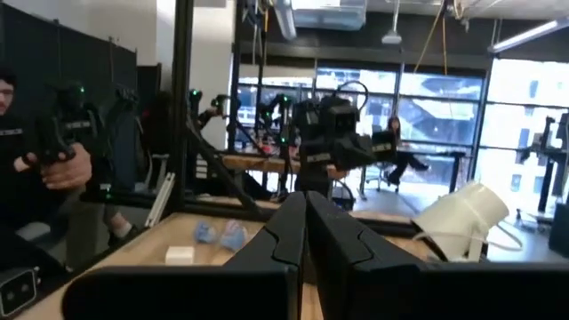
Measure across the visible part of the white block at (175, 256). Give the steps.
Real span: about 4.7 cm
Opposite edges: (165, 256), (193, 256)
Span in pixels = 193 - 165 = 28 px
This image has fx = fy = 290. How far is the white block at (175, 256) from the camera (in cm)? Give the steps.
Depth = focal length * real span / span in pixels = 290 * 4.7 / 28 = 48.7 cm
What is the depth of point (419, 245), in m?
0.680
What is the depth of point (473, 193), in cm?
55.4
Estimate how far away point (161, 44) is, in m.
3.830
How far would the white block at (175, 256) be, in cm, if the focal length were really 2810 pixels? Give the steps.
Depth = focal length * real span / span in pixels = 2810 * 4.7 / 28 = 471.7 cm
